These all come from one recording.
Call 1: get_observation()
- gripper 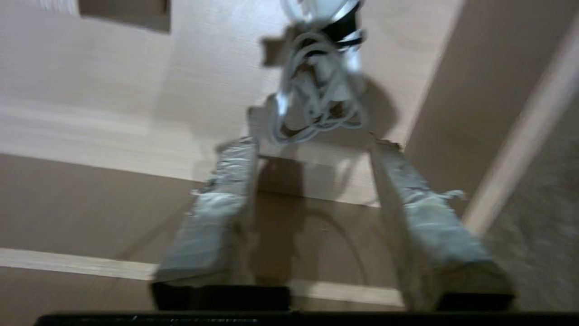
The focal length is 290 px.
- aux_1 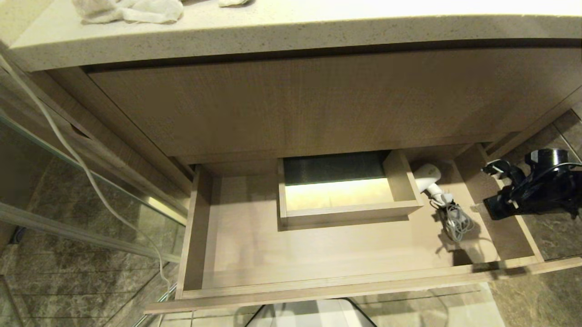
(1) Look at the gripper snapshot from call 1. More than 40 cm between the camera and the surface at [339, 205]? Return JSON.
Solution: {"answer": false}
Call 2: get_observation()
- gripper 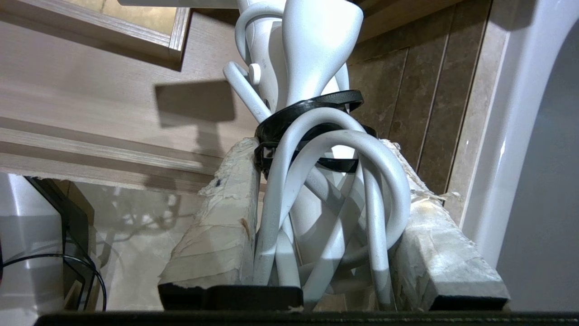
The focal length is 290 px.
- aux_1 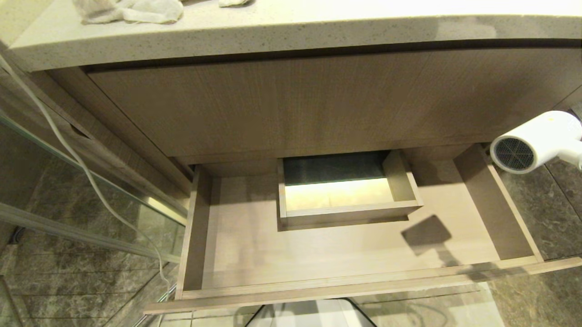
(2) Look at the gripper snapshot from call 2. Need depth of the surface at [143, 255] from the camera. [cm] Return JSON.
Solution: {"answer_cm": 74.7}
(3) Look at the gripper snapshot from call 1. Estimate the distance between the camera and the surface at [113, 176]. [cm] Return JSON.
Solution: {"answer_cm": 29.2}
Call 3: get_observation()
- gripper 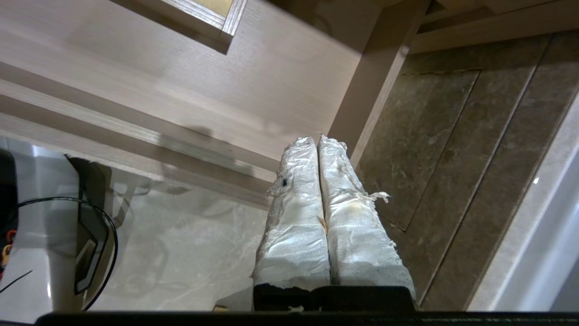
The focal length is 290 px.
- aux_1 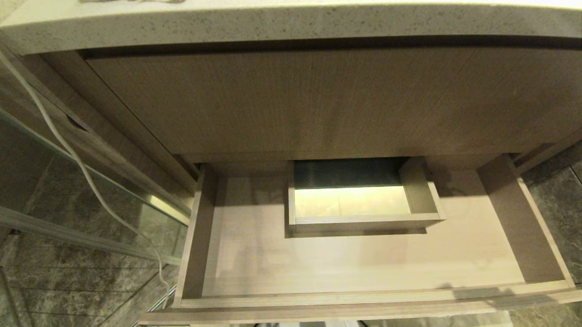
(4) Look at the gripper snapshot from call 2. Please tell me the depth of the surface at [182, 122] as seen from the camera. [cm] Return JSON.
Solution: {"answer_cm": 50.1}
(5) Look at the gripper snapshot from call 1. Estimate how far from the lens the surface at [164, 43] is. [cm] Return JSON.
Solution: {"answer_cm": 24.4}
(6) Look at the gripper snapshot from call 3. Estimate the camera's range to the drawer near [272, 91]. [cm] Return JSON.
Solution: {"answer_cm": 48.7}
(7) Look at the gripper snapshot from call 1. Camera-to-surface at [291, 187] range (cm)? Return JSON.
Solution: {"answer_cm": 30.4}
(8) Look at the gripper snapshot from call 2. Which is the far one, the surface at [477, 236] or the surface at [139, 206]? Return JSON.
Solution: {"answer": "surface at [139, 206]"}
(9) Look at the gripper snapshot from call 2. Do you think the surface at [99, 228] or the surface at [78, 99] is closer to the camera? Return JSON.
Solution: {"answer": "surface at [78, 99]"}
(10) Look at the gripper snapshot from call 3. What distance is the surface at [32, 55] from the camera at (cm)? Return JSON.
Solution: {"answer_cm": 38.4}
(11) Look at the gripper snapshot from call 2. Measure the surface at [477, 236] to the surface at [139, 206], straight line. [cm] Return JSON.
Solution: {"answer_cm": 70.9}
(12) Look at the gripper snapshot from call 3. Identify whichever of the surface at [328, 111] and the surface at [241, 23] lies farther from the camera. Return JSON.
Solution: {"answer": "surface at [328, 111]"}
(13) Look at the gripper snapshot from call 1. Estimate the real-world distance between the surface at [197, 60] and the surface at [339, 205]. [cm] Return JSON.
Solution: {"answer_cm": 19.7}
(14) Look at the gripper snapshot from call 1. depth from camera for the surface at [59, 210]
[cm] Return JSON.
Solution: {"answer_cm": 24.6}
